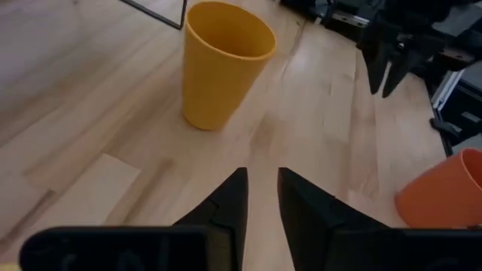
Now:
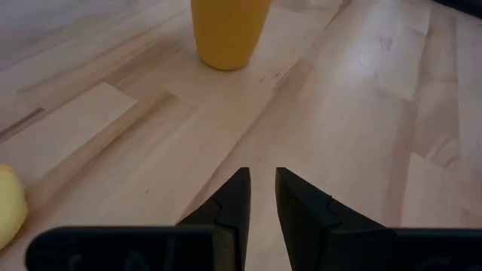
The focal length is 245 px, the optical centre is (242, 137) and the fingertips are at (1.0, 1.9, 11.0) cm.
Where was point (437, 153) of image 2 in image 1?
[364, 187]
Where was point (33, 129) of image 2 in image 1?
[50, 215]
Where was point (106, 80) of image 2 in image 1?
[106, 151]
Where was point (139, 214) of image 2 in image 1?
out of view
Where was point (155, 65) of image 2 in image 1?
[148, 129]
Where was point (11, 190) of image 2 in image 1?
out of view
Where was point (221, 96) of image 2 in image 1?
[209, 157]
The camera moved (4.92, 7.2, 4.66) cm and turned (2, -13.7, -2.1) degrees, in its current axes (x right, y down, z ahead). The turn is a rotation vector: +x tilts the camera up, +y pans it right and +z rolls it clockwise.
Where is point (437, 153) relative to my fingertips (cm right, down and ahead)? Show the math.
In image 1: (364, 187)
Lens distortion: small
Corrected for the turn = (364, 187) rotated by (-2, 13.7, 2.1) degrees = (448, 212)
Shift in y = 212 - 153 = 59 px
Pixels from centre = 212 - 137 = 75 px
Depth = (focal length * move down - pixels from centre * move ahead) / shift = (245 * 7.2 - 75 * 4.66) / 59 = (1764 - 349.5) / 59 = 1414.5 / 59 = 24.0 cm
Right of the camera ~ 19.4 cm
Down from the camera ~ 1.6 cm
Offset = (right, down, depth) - fingertips = (19.4, 1.6, 24.0) - (1.0, 1.9, 11.0) = (18.4, -0.3, 13.0) cm
Is that point where the fingertips would close? no
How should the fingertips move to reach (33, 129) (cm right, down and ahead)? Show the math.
In image 1: (50, 215)
Lens distortion: small
Corrected for the turn = (50, 215) rotated by (-2, 13.7, 2.1) degrees = (127, 208)
Shift in x = 127 - 33 = 94 px
Pixels from centre = 127 - 242 = -115 px
Depth = (focal length * move right - pixels from centre * move ahead) / shift = (245 * 4.92 - (-115) * 4.66) / 94 = (1205.4 - (-535.9)) / 94 = 1741.3 / 94 = 18.5 cm
Right of the camera ~ -16.0 cm
Down from the camera ~ -0.6 cm
Offset = (right, down, depth) - fingertips = (-16.0, -0.6, 18.5) - (1.0, 1.9, 11.0) = (-17.0, -2.5, 7.5) cm
Is that point where the fingertips would close? no
